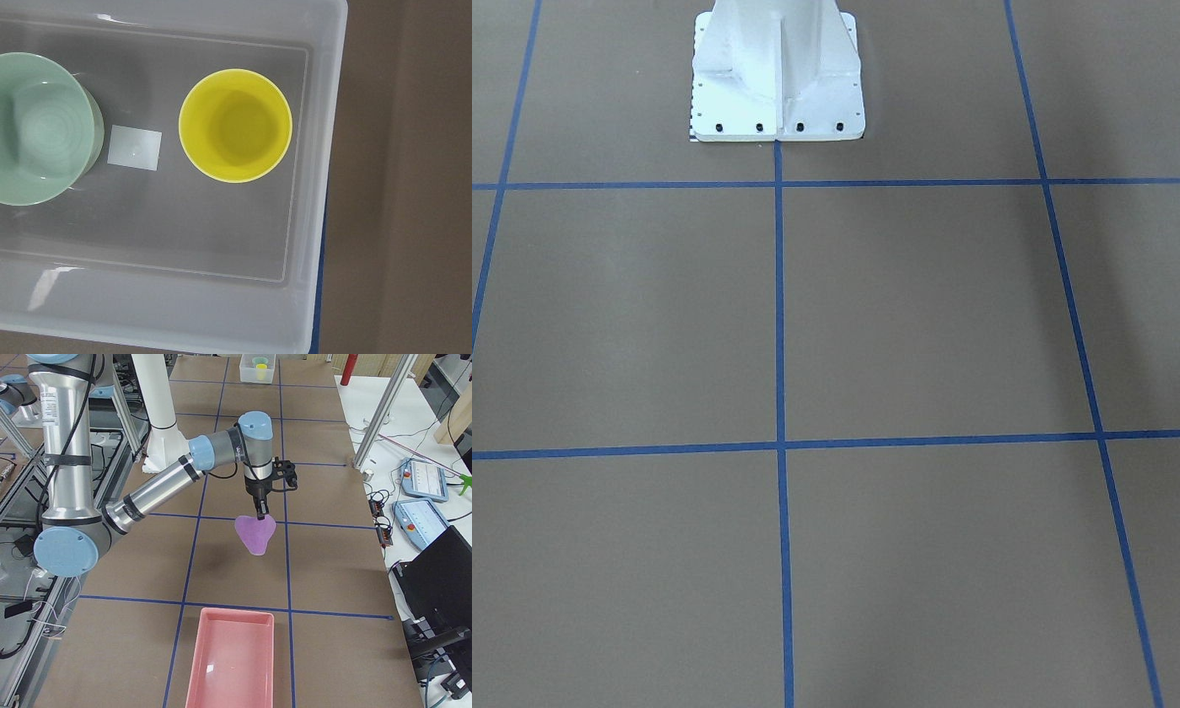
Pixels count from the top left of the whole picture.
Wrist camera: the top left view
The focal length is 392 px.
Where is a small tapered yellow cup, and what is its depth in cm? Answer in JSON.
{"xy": [237, 125], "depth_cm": 34.2}
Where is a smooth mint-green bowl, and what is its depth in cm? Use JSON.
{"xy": [41, 128], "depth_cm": 34.8}
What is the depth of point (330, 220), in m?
0.346
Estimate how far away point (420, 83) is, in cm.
34.2
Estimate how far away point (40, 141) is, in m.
0.348
